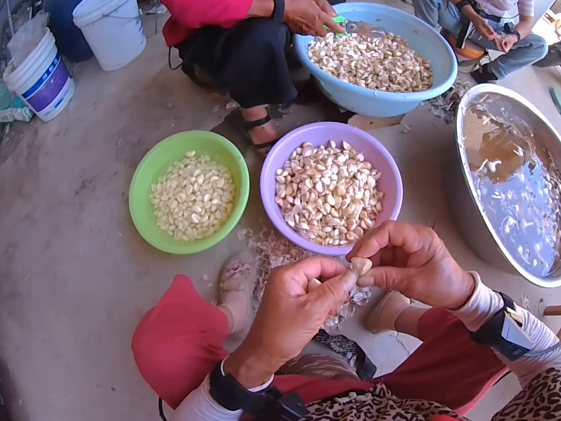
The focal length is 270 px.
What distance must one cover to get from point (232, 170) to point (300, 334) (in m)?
0.590

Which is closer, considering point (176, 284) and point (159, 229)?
point (176, 284)

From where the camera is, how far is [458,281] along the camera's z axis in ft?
0.673

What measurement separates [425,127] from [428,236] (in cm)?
81.2

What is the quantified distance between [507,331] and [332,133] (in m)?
0.667

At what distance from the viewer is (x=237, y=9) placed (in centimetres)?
37.4

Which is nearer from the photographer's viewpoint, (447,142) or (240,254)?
(240,254)

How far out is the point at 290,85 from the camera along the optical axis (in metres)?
0.491

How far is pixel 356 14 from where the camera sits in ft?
2.313

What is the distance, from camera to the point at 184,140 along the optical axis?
0.733 m

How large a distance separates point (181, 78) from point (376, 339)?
3.799 feet

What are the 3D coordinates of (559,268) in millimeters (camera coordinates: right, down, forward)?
(900, 213, 480)

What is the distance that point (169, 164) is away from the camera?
735 mm

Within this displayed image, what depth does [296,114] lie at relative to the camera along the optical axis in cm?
84.3

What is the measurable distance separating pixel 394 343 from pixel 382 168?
0.501 m

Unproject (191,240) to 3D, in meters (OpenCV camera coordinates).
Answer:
(-0.239, 0.081, 0.678)

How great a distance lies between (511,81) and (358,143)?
46.51 inches

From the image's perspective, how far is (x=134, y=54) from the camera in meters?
0.936

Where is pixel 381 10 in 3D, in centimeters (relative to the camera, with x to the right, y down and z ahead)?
(32.1, -69.2, 66.9)

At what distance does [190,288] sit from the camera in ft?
1.454
